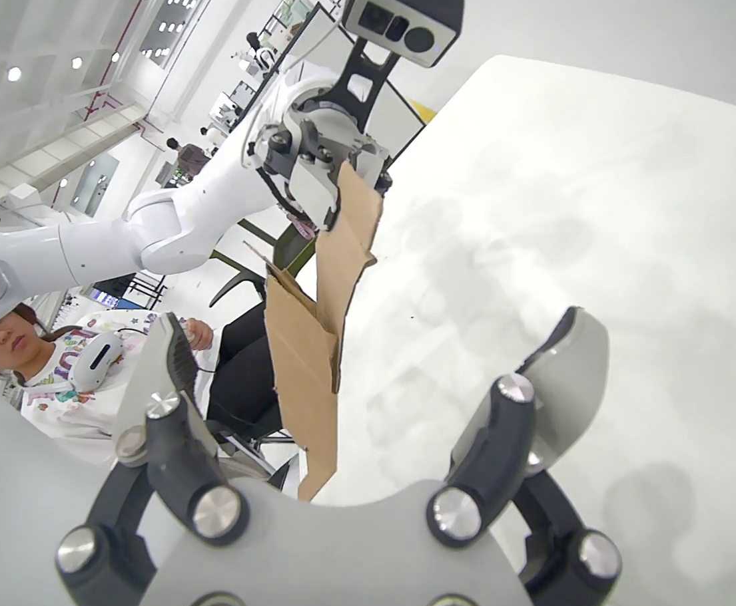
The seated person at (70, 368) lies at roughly 727 millimeters from the camera.
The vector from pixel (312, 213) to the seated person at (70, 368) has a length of 923 millimeters.
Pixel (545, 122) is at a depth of 369 millimeters.
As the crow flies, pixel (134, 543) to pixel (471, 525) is 68 millimeters.
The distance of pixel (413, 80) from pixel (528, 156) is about 1981 millimeters.
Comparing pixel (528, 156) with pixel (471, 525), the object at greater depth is pixel (528, 156).
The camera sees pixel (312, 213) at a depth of 173 millimeters.
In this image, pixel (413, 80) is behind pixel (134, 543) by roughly 1853 millimeters.
